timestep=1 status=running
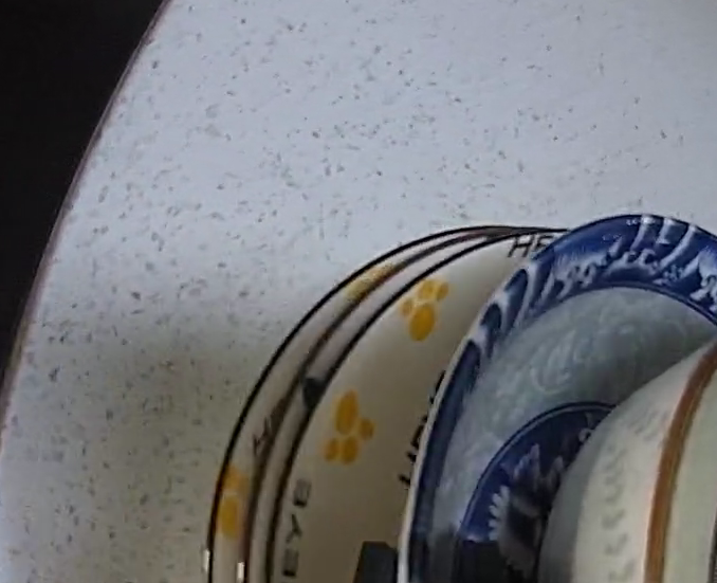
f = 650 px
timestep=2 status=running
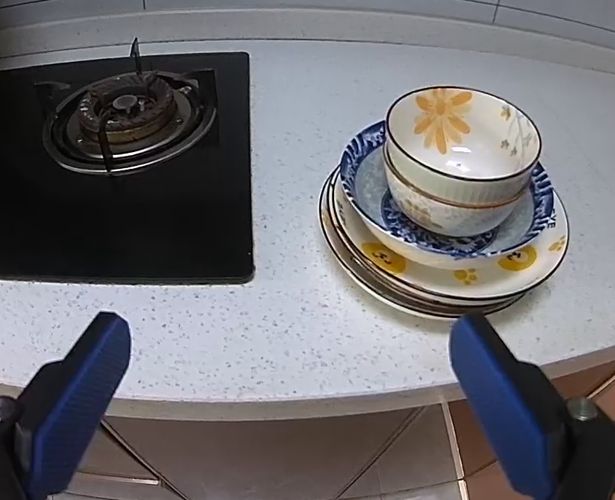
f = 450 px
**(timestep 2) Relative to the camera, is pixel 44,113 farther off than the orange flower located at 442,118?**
yes

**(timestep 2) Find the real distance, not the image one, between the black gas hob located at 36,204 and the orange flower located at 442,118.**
36.9 cm

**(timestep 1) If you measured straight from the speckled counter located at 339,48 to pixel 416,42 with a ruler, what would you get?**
3.5 cm

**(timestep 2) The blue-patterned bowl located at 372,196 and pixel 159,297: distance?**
18.1 cm

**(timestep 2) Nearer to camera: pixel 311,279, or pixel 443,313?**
pixel 443,313

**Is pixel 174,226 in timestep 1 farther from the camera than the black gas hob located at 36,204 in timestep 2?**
no

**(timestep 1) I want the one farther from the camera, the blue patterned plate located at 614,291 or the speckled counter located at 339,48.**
the speckled counter

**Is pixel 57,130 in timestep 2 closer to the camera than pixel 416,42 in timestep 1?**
no

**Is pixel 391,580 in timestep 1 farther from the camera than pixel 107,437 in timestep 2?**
no

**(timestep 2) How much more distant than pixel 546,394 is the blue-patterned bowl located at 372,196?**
26.9 cm

